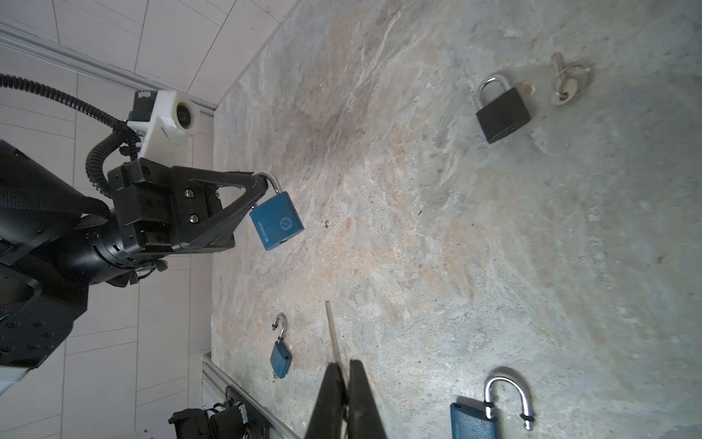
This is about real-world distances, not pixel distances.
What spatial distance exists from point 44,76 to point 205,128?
1.106 feet

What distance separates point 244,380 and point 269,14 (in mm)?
734

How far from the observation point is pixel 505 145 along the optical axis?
21.0 centimetres

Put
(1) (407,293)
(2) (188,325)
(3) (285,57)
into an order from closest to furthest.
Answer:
1. (1) (407,293)
2. (3) (285,57)
3. (2) (188,325)

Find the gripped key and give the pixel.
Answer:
(333, 334)

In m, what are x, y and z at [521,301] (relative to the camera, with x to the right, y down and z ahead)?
(0.149, 0.049, 0.200)

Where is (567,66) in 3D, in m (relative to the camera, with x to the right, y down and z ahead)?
(0.170, -0.119, 0.184)

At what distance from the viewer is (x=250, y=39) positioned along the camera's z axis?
1.842ft

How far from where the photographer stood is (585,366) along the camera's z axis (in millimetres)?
172

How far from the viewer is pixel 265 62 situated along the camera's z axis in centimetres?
53.5

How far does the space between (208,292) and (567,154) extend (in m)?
0.868

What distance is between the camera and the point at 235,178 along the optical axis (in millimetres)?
214

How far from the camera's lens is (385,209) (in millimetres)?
297

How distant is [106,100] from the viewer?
2.114 ft

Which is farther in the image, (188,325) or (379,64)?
(188,325)

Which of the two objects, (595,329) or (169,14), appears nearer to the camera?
(595,329)

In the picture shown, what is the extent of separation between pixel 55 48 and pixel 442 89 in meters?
0.865

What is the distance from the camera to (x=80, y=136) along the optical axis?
612 millimetres
